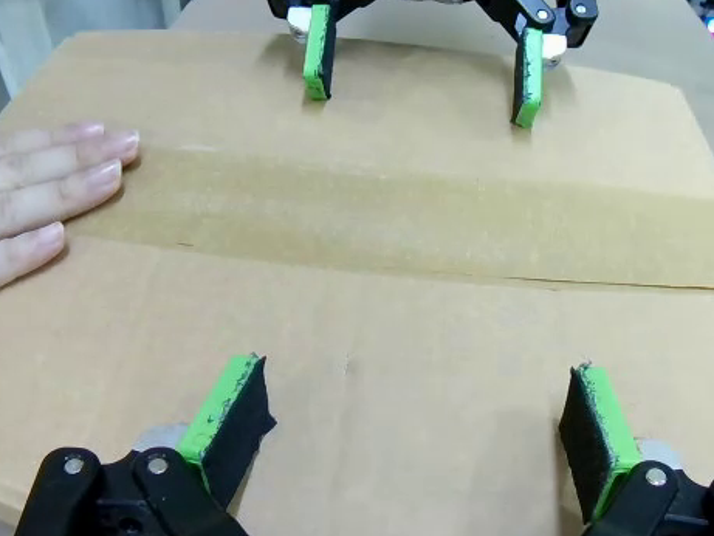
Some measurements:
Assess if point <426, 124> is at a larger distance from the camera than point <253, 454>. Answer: Yep.
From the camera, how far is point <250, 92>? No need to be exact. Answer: Along the camera's viewing axis, point <250, 92> is 243 mm out.
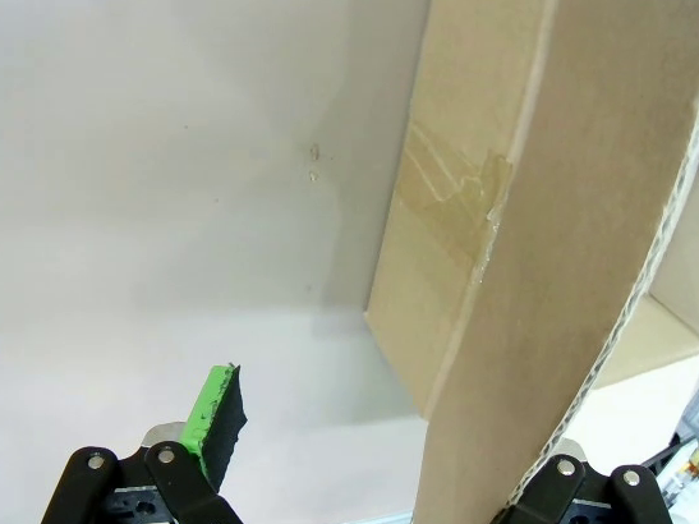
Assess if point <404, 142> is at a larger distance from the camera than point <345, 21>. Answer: Yep.
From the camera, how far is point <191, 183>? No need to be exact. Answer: Along the camera's viewing axis, point <191, 183> is 244 mm out.
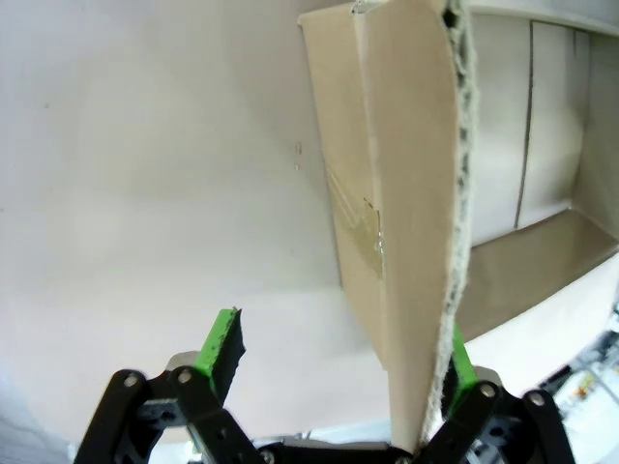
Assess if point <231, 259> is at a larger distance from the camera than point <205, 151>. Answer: Yep.
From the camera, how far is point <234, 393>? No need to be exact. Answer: Along the camera's viewing axis, point <234, 393> is 383 mm out.
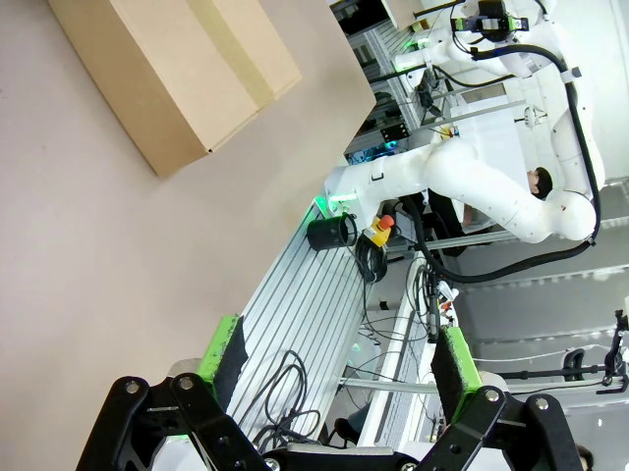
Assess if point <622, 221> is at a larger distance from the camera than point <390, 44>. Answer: Yep.
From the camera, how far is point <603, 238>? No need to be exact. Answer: Along the camera's viewing axis, point <603, 238> is 2105 mm out.
